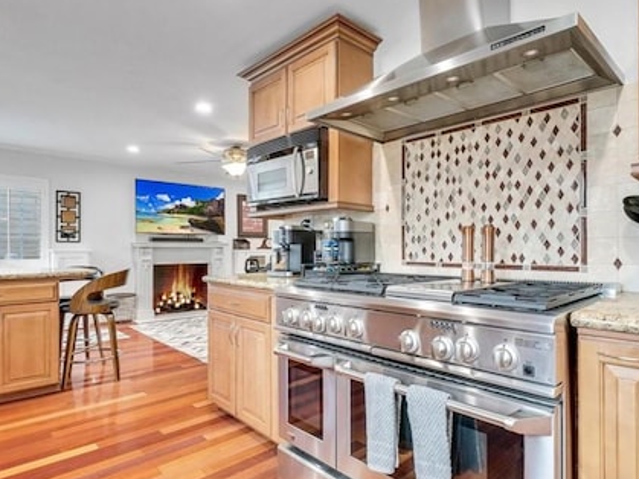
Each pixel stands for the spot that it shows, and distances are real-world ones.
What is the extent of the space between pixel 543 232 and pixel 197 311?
241 inches

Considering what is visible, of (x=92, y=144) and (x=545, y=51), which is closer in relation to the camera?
(x=545, y=51)

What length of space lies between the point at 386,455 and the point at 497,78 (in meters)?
1.47

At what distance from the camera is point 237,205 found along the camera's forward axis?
767 cm

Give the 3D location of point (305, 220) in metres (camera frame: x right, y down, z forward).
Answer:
(-0.08, -0.13, 2.95)

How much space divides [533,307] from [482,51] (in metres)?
0.87

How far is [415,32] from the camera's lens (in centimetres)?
244

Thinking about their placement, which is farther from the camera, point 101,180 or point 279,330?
point 101,180

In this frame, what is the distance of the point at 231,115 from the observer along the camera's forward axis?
422cm

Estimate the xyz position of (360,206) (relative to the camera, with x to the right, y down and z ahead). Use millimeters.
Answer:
(254, -192, 2474)

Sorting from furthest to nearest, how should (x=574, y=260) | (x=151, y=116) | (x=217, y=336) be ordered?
(x=151, y=116) → (x=217, y=336) → (x=574, y=260)

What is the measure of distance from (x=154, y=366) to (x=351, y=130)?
113 inches

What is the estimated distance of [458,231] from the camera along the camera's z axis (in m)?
2.09

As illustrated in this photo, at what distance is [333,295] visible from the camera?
1.70 m

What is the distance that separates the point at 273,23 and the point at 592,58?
1.73 m

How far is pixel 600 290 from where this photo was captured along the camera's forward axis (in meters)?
1.44

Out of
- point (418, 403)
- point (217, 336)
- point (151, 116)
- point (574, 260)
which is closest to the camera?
point (418, 403)

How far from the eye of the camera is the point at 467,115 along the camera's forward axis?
2.00m

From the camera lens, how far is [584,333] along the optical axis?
106 centimetres

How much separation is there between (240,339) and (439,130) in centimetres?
157

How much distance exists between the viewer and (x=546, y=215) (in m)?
1.74

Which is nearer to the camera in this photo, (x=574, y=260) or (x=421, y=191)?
(x=574, y=260)

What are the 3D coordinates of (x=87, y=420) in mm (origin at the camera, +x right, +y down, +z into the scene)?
(-1432, 1131, 2733)
